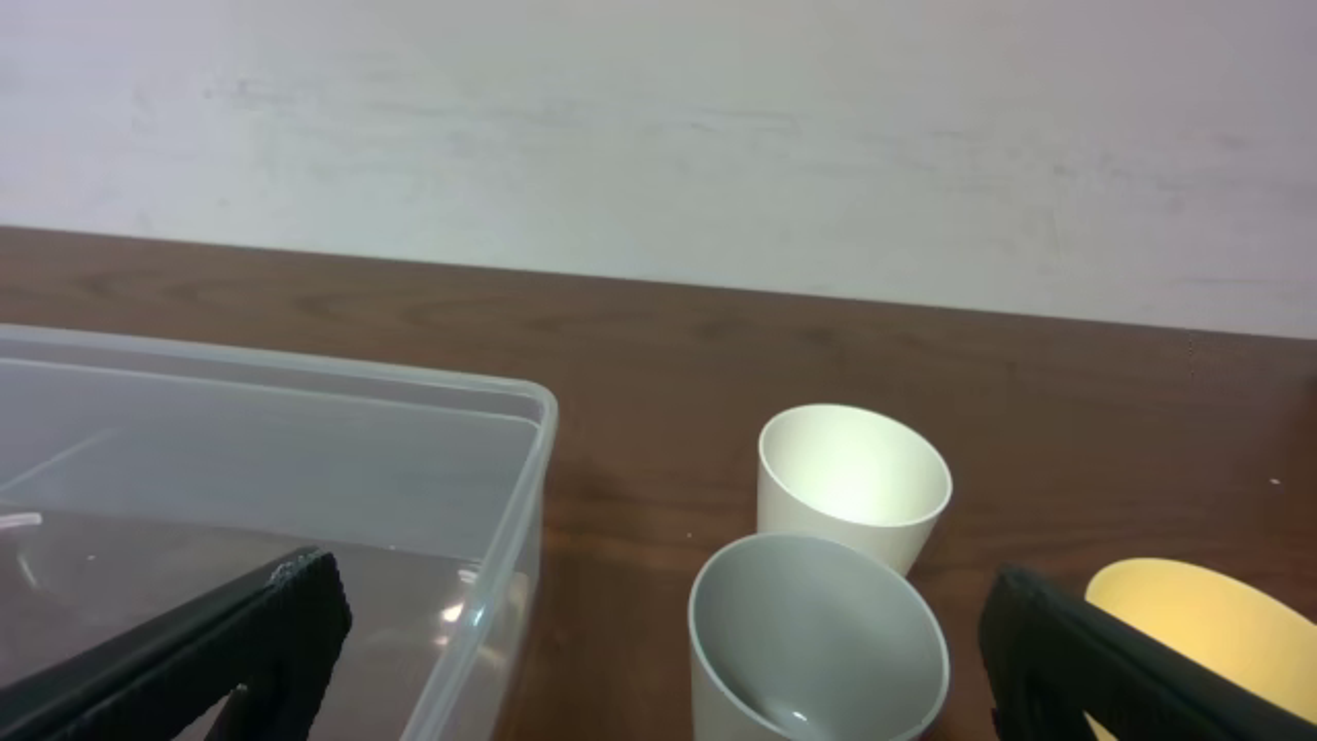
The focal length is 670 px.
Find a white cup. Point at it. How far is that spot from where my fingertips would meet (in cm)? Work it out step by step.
Where the fingertips would meet: at (651, 613), depth: about 9.5 cm
White cup: at (852, 472), depth: about 30.3 cm
Ahead = object depth - fingertip depth = 30.3 - 9.5 = 20.8 cm
Right of the fingertips: about 9.1 cm
Down from the fingertips: about 1.3 cm
Total distance = sqrt(ahead^2 + right^2 + down^2) = sqrt(20.8^2 + 9.1^2 + 1.3^2) = 22.7 cm
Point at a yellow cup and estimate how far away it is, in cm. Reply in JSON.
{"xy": [1200, 610], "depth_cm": 22.0}
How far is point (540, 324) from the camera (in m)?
0.530
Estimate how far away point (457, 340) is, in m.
0.500
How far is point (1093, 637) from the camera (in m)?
0.072
